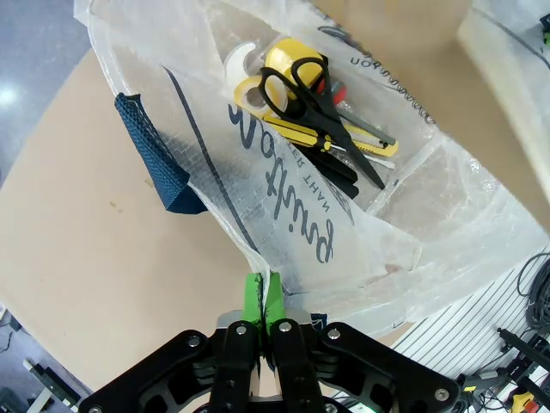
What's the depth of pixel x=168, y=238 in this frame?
14.8 inches
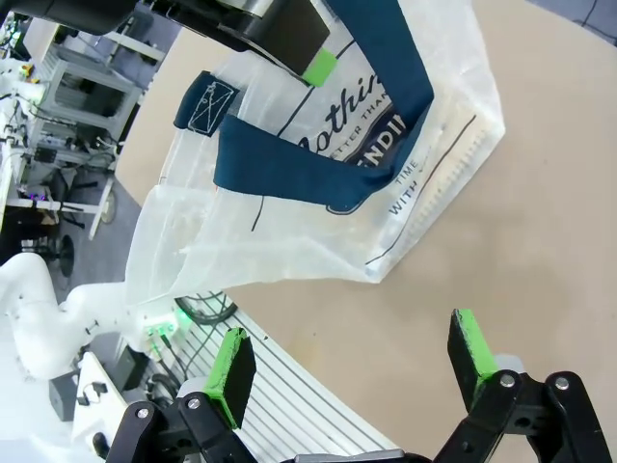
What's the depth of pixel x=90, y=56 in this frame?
67.7 inches
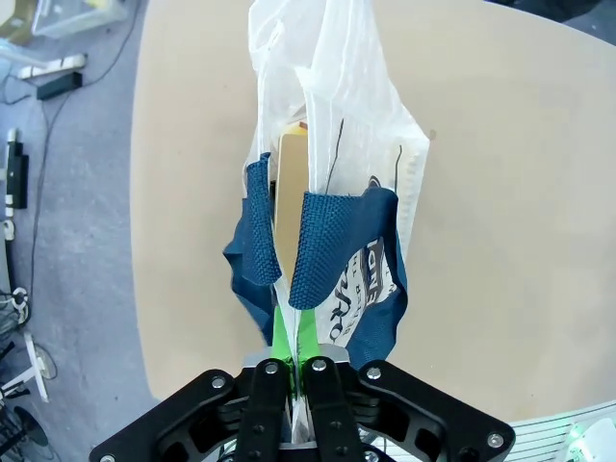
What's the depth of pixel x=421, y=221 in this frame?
15.6 inches
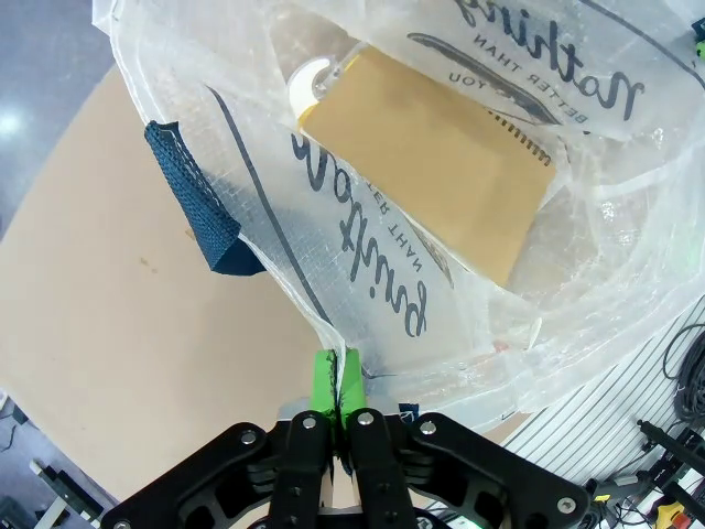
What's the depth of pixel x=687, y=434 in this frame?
12.6 inches
